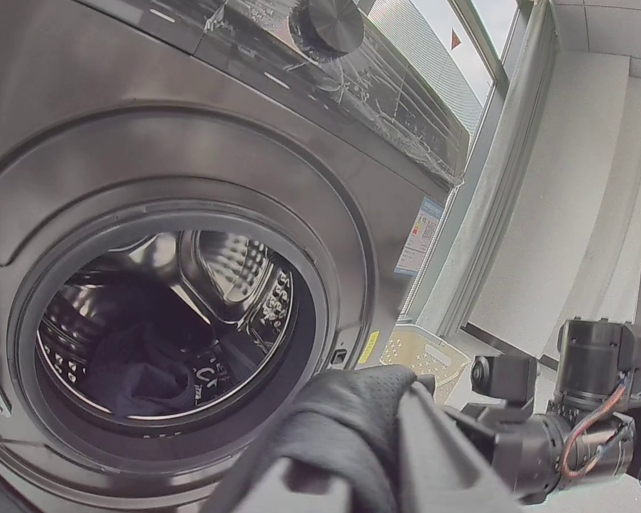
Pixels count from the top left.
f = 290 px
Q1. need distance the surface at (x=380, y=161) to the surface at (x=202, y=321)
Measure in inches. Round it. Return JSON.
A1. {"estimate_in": 19}

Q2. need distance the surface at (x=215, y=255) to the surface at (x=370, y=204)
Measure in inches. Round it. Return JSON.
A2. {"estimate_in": 14}

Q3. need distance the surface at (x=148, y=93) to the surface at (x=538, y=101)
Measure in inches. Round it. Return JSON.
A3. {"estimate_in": 107}

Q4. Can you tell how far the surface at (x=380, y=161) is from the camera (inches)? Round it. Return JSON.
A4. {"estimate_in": 11}

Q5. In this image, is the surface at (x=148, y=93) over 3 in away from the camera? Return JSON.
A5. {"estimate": true}

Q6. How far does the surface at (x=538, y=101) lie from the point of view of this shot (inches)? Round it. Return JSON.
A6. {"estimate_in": 70}

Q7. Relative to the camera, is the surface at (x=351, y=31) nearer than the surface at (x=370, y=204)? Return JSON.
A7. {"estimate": true}

